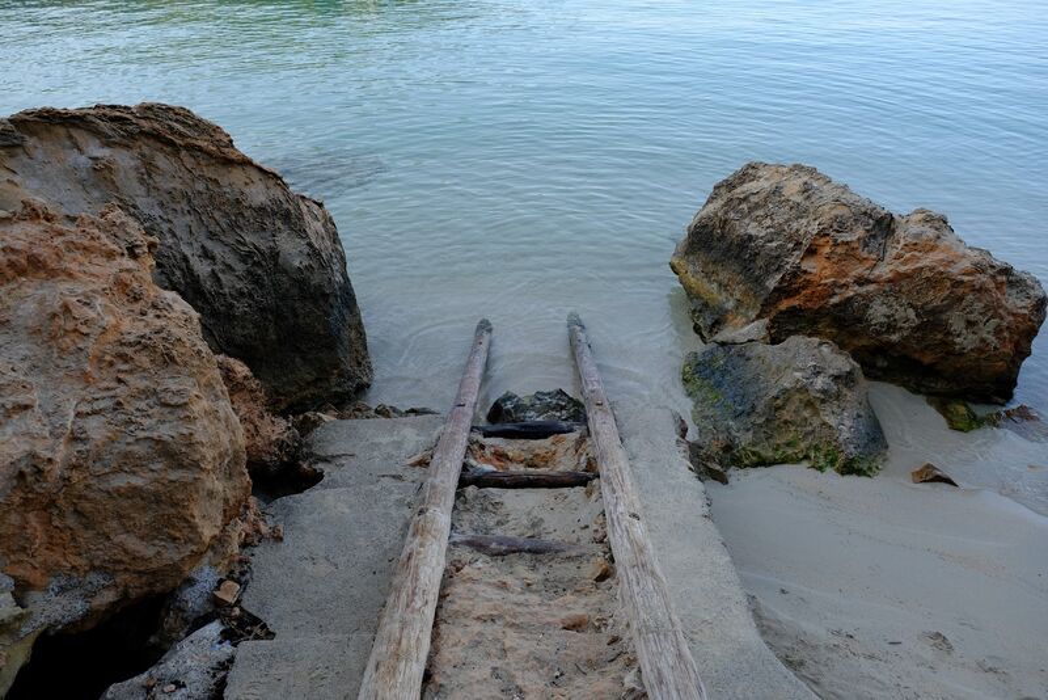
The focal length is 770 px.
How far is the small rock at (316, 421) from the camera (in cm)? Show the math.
Edges: (297, 431), (333, 411)
Real size ≈ 29.6 cm
Size in the image = √((333 - 297)² + (431 - 411)²) = 41 px
Depth = focal length × real size / size in the image = 770 × 29.6 / 41 = 555.9 cm
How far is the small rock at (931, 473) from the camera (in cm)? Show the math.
Edges: (911, 479), (957, 483)
Real size ≈ 32.1 cm
Size in the image = √((957 - 911)² + (483 - 479)²) = 46 px
Depth = focal length × real size / size in the image = 770 × 32.1 / 46 = 537.3 cm
